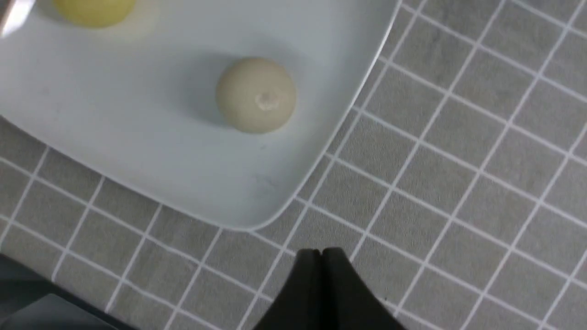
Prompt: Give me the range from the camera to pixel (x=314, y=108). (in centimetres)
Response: 30.0 centimetres

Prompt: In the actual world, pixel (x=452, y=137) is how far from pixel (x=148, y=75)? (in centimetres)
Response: 22.7 centimetres

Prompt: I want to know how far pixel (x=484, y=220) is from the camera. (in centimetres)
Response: 30.7 centimetres

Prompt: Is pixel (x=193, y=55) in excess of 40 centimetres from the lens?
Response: no

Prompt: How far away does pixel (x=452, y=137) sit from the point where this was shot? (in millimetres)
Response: 304 millimetres

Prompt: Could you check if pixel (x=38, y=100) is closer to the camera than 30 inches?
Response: yes

